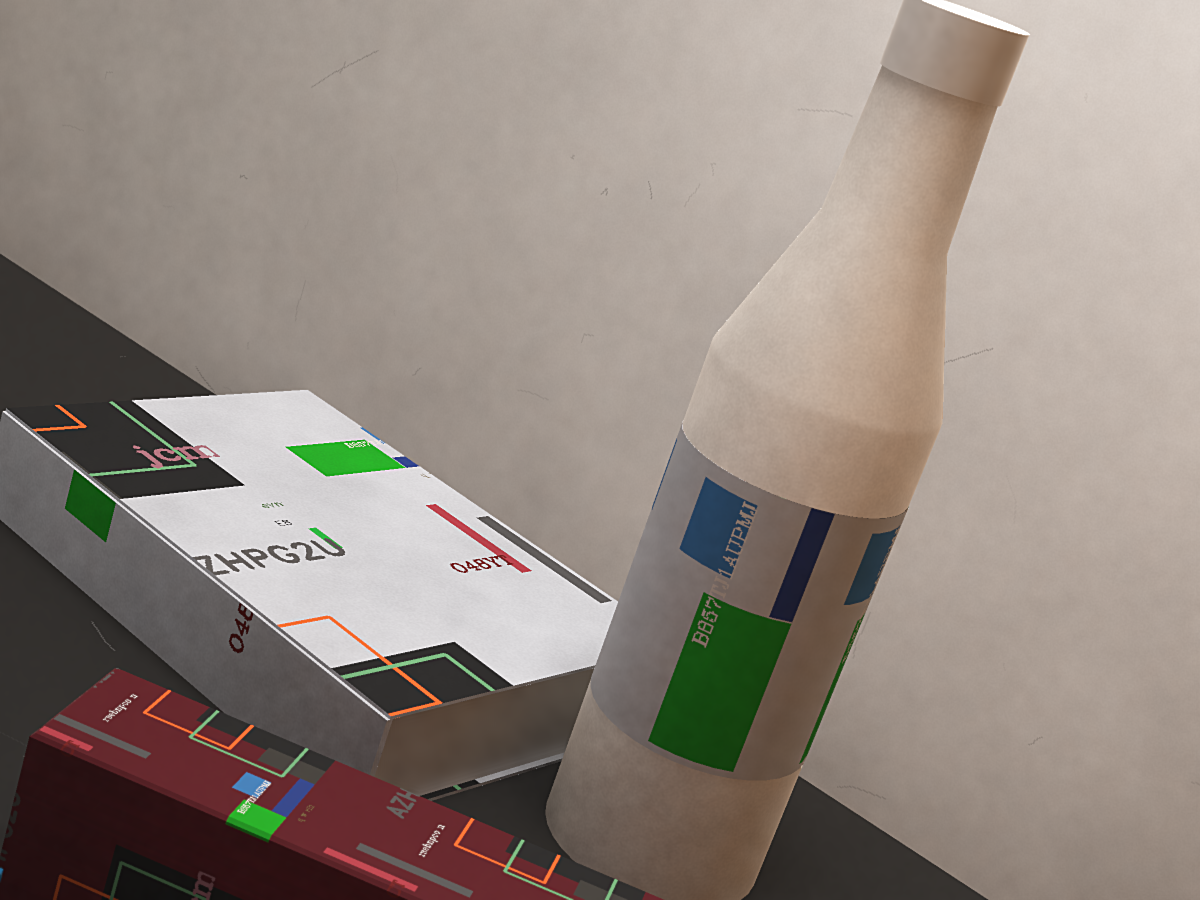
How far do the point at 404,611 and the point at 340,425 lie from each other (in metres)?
0.127

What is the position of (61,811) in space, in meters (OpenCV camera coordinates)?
(-0.109, 0.073, 0.382)

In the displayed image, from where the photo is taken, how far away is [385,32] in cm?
90.4

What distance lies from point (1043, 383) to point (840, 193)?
309 mm

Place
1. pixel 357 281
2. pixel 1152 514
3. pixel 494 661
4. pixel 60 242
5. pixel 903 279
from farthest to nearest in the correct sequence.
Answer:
1. pixel 60 242
2. pixel 357 281
3. pixel 1152 514
4. pixel 494 661
5. pixel 903 279

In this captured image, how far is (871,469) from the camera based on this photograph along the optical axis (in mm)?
444

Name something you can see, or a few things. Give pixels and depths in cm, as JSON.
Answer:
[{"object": "bottle", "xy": [785, 491], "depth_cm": 44.4}]

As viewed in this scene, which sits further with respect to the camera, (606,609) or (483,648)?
(606,609)

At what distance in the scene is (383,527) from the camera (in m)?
0.563

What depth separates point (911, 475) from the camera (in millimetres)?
454

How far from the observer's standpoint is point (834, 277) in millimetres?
439

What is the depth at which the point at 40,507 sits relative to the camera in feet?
1.797

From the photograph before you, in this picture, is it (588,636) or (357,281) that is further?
(357,281)

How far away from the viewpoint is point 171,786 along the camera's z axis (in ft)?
1.237

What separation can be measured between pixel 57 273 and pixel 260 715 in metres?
0.635

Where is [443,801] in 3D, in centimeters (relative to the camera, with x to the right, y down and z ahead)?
(-4.1, 9.2, 49.5)

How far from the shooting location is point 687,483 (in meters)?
0.459

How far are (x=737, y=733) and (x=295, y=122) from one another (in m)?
0.565
